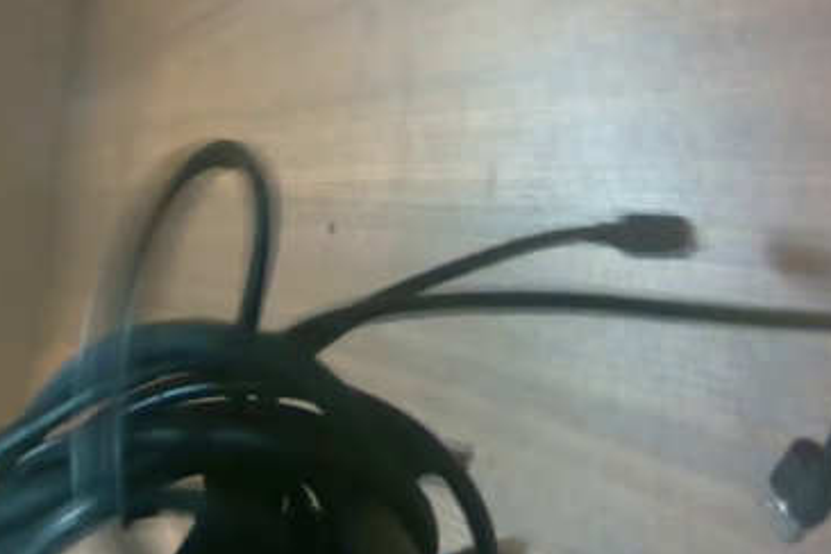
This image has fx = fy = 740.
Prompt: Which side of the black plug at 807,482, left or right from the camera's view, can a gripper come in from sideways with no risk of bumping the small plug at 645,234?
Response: Right

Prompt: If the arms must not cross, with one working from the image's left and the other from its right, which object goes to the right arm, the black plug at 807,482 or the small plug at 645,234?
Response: The black plug

